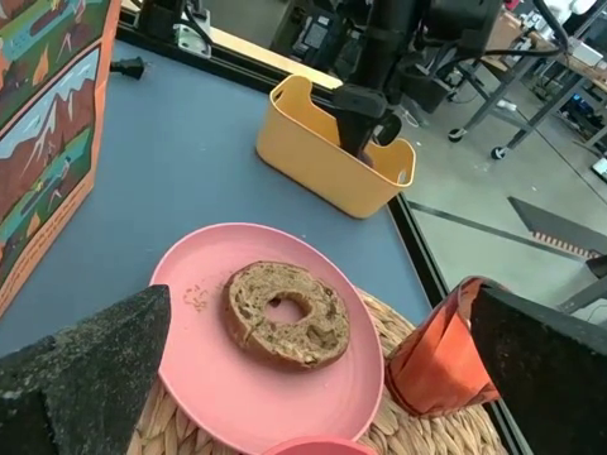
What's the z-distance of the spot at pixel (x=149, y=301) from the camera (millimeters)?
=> 91 millimeters from the camera.
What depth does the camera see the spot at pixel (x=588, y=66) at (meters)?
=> Its depth is about 3.35 meters.
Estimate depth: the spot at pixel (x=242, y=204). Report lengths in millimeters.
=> Estimated at 448 millimeters.
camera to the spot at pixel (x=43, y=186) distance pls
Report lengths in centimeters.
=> About 24 centimeters from the camera.
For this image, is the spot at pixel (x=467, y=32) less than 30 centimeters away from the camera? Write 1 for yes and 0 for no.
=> 0
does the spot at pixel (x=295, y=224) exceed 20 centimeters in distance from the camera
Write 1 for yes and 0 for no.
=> 1
